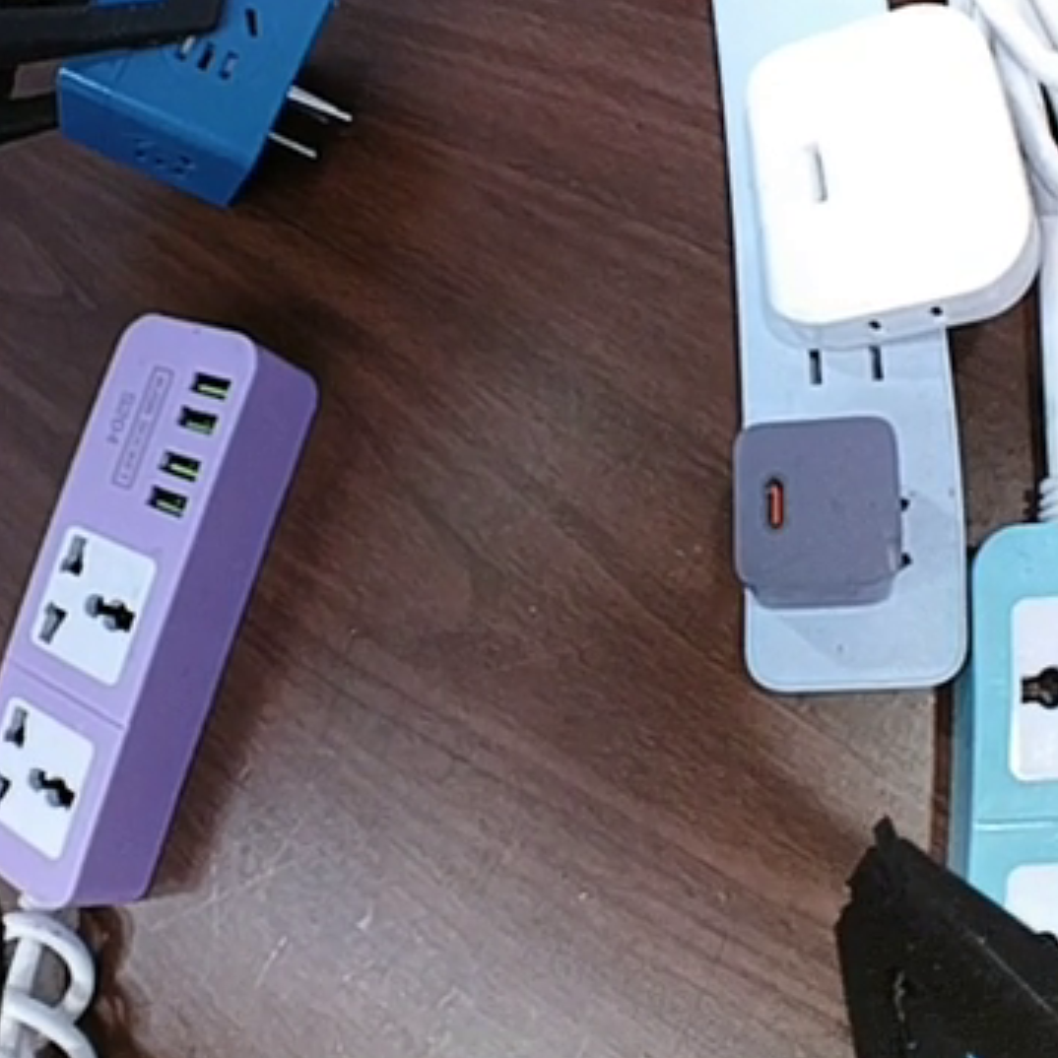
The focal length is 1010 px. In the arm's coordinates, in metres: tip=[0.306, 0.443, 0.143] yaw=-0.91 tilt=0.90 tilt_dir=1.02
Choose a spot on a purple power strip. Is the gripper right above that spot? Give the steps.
Purple power strip: pixel (131, 601)
Going straight down, the gripper lands at: (663, 846)
Error right in the picture ≈ -0.120 m
Error up in the picture ≈ 0.062 m
Picture right, in the arm's axes = (cos(yaw), sin(yaw)) = (cos(-0.91), sin(-0.91)) = (0.614, -0.790)
Picture up, in the arm's axes = (-sin(yaw), cos(yaw)) = (0.790, 0.614)
Move = error right × picture right + error up × picture up = -0.120 × (0.614, -0.790) + 0.062 × (0.790, 0.614) = (-0.025, 0.133) m
New position = tip + move = (0.306, 0.443) + (-0.025, 0.133) = (0.281, 0.576) m
Distance to move = √((-0.025)² + 0.133²) = 0.135 m
Lined up (within 0.02 m)? 0.135 ≥ 0.02, so no
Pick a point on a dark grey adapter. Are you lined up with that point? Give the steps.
Dark grey adapter: pixel (820, 509)
Going straight down, the gripper lands at: (663, 846)
Error right in the picture ≈ 0.043 m
Error up in the picture ≈ 0.055 m
Picture right, in the arm's axes = (cos(yaw), sin(yaw)) = (cos(-0.91), sin(-0.91)) = (0.614, -0.790)
Picture up, in the arm's axes = (-sin(yaw), cos(yaw)) = (0.790, 0.614)
Move = error right × picture right + error up × picture up = 0.043 × (0.614, -0.790) + 0.055 × (0.790, 0.614) = (0.070, 0.000) m
New position = tip + move = (0.306, 0.443) + (0.070, 0.000) = (0.376, 0.443) m
Distance to move = √(0.070² + 0.000²) = 0.070 m
Lined up (within 0.02 m)? 0.070 ≥ 0.02, so no
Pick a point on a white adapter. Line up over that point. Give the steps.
White adapter: pixel (888, 164)
Going straight down, the gripper lands at: (663, 846)
Error right in the picture ≈ 0.069 m
Error up in the picture ≈ 0.121 m
Picture right, in the arm's axes = (cos(yaw), sin(yaw)) = (cos(-0.91), sin(-0.91)) = (0.614, -0.790)
Picture up, in the arm's axes = (-sin(yaw), cos(yaw)) = (0.790, 0.614)
Move = error right × picture right + error up × picture up = 0.069 × (0.614, -0.790) + 0.121 × (0.790, 0.614) = (0.138, 0.020) m
New position = tip + move = (0.306, 0.443) + (0.138, 0.020) = (0.444, 0.463) m
Distance to move = √(0.138² + 0.020²) = 0.139 m
Lined up already (within 0.02 m)? 0.139 ≥ 0.02, so no
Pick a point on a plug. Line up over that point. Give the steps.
Plug: pixel (246, 57)
Going straight down, the gripper lands at: (663, 846)
Error right in the picture ≈ -0.076 m
Error up in the picture ≈ 0.197 m
Picture right, in the arm's axes = (cos(yaw), sin(yaw)) = (cos(-0.91), sin(-0.91)) = (0.614, -0.790)
Picture up, in the arm's axes = (-sin(yaw), cos(yaw)) = (0.790, 0.614)
Move = error right × picture right + error up × picture up = -0.076 × (0.614, -0.790) + 0.197 × (0.790, 0.614) = (0.109, 0.181) m
New position = tip + move = (0.306, 0.443) + (0.109, 0.181) = (0.415, 0.624) m
Distance to move = √(0.109² + 0.181²) = 0.211 m
Lined up already (within 0.02 m)? 0.211 ≥ 0.02, so no
